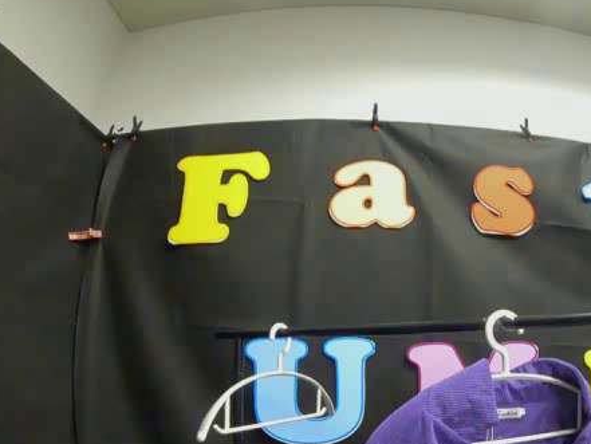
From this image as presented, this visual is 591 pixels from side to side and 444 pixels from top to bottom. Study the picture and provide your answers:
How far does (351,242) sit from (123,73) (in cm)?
172.7

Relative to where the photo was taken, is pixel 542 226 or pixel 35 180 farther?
pixel 542 226

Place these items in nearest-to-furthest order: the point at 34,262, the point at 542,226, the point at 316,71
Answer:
the point at 34,262
the point at 542,226
the point at 316,71

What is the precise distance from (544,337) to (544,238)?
13.36 inches

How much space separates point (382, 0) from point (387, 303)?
2024 millimetres

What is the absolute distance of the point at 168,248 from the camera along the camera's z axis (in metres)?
1.181

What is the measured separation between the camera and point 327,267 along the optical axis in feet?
3.701

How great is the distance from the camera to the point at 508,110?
57.60 inches

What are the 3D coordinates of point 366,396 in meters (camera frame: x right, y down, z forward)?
(0.174, 0.485, 0.964)

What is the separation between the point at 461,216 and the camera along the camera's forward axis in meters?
1.167

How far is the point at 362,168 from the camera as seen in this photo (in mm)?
1250

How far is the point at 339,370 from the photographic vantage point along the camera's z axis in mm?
995

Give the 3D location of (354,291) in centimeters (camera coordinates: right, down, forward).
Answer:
(15.4, 20.5, 109.6)

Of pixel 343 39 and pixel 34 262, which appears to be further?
pixel 343 39

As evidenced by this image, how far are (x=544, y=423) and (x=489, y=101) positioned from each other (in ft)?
4.687

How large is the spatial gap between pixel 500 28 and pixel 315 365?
2.131 metres

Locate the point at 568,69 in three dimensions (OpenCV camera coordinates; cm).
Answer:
(129.1, -97.1, 171.5)

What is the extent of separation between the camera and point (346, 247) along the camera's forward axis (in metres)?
1.149

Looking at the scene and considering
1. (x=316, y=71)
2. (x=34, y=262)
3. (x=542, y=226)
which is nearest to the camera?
(x=34, y=262)

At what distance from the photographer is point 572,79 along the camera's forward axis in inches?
66.26

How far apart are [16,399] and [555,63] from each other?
2562 mm

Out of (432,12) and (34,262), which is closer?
(34,262)

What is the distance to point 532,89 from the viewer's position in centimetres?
169.1
